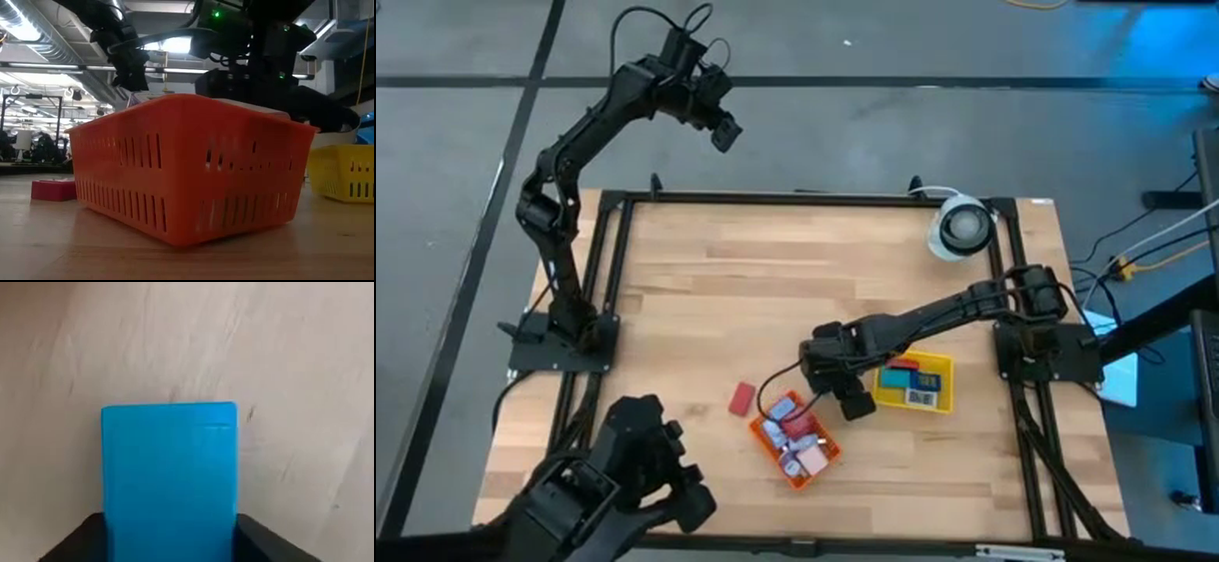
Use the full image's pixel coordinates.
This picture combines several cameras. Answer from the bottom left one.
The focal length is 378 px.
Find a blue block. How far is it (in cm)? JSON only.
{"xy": [168, 511], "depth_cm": 9.6}
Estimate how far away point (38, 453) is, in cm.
10.9
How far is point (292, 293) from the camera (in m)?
0.10
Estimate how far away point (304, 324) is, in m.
0.11
